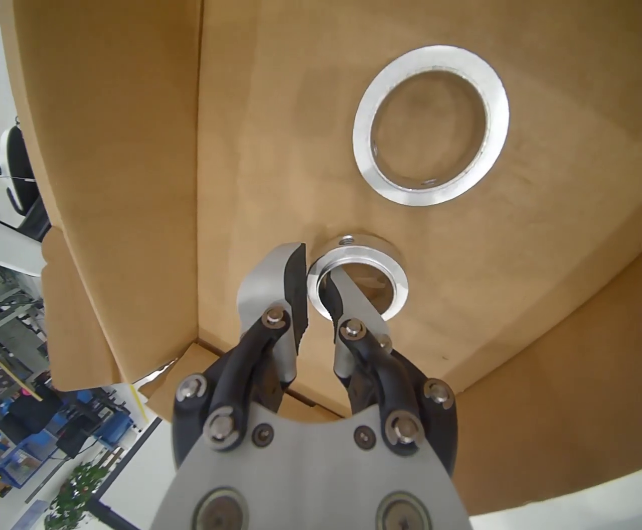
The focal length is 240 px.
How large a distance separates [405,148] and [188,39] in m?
0.101

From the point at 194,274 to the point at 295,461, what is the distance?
0.155 meters

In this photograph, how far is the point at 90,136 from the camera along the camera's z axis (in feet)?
0.283

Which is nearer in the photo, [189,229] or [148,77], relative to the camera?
[148,77]

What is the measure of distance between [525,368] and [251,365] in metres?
0.135

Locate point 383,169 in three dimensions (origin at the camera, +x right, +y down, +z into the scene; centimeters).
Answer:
(2.8, -3.9, 9.5)

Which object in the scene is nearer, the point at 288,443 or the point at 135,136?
the point at 288,443

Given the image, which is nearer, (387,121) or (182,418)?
(182,418)

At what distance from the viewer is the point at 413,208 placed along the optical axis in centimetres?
10.3

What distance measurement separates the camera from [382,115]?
89 millimetres

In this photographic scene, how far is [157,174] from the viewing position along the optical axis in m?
0.116

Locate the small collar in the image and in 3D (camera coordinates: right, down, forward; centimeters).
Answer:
(398, 280), at (4.0, 0.6, 11.1)

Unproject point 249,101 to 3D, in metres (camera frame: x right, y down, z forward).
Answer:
(-0.029, -0.075, 0.104)

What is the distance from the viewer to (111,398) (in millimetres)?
3679

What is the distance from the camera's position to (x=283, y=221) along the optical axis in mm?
130

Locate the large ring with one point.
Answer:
(365, 125)

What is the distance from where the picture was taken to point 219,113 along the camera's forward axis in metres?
0.112

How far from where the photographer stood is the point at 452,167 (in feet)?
0.297
